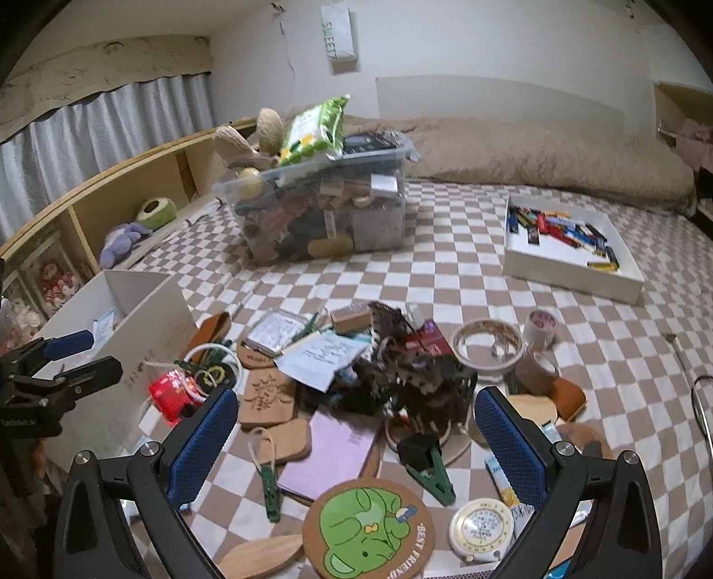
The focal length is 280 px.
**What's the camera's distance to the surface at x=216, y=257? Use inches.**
24

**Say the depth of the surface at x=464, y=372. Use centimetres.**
23

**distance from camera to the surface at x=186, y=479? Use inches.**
2

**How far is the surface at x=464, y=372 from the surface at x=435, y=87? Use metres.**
1.16

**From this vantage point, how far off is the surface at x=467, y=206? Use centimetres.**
66

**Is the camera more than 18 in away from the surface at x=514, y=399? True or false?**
False.

